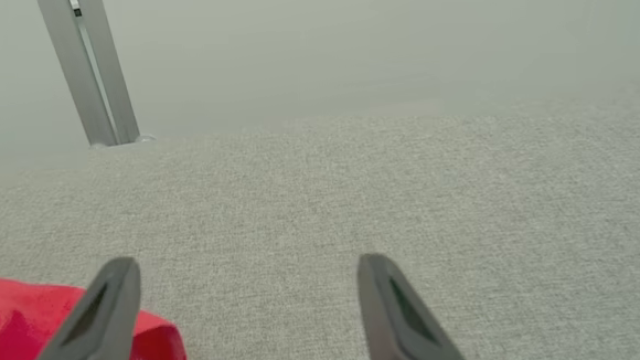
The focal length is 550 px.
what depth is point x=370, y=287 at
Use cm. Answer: 10.2 centimetres
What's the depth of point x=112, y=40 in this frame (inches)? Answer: 27.0 inches
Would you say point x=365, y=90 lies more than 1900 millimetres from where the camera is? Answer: no
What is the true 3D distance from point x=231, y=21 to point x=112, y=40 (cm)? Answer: 15.5 centimetres
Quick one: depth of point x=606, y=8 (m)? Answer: 0.764 metres
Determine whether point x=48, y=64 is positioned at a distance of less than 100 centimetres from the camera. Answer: yes
